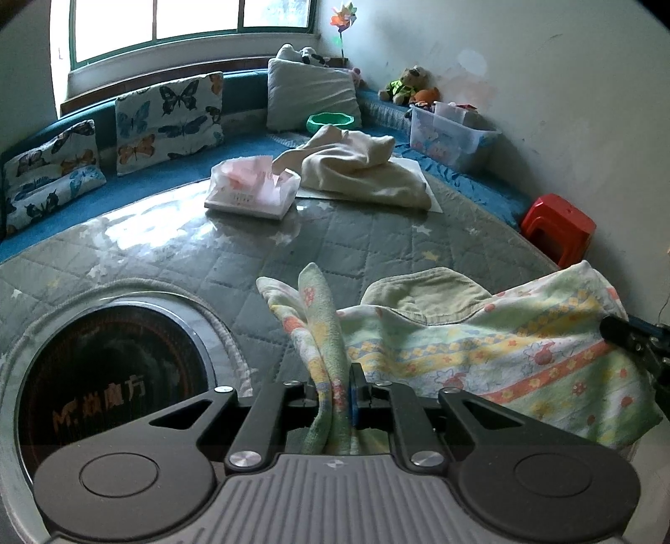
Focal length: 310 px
Q: depth of the quilted table at pixel 335,251
(Unit: centimeters)
A: 36 centimeters
Q: Measure the straight-line distance from the cream garment at pixel 360,168 to the floral patterned cloth at pixel 503,356. (Unit: centimeters)
A: 38 centimeters
Q: Order the round black cooktop at pixel 113,377 and the floral patterned cloth at pixel 503,356 by distance to the camera: which is closest?
A: The floral patterned cloth
Q: At what distance from the camera does the pink tissue pack at pixel 251,188 appear in centimeters?
A: 38 centimeters
Q: How far back from the lens is the red stool at pixel 559,230 in centimeters?
A: 100 centimeters
